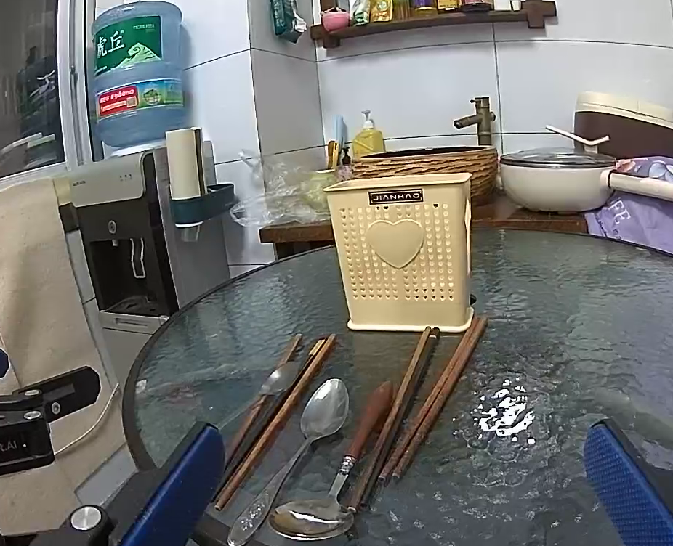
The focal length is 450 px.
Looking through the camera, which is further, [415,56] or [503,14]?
[415,56]

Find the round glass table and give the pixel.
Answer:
(635,348)

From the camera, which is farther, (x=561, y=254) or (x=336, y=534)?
(x=561, y=254)

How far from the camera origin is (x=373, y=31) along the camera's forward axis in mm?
1277

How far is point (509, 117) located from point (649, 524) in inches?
54.10

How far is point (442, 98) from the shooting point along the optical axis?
4.274ft

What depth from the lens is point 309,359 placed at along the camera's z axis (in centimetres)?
42.0

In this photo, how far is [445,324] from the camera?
0.447m

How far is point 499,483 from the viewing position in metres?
0.237

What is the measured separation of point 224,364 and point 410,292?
0.207m

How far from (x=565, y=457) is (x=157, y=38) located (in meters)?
1.199

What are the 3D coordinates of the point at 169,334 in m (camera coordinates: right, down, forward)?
(-0.220, 0.077, 0.555)

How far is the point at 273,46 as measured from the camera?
1169mm

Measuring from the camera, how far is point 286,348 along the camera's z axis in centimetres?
45.7

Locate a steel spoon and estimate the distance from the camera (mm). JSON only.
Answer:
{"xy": [323, 414], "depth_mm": 315}

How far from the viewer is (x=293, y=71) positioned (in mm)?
1280

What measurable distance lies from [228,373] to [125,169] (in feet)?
2.489

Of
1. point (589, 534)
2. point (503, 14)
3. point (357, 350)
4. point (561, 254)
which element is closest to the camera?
point (589, 534)

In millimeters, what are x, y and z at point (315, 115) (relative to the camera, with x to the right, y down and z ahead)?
(-79, -526, 1430)

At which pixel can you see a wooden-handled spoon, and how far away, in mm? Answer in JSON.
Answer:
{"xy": [359, 443], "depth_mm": 285}
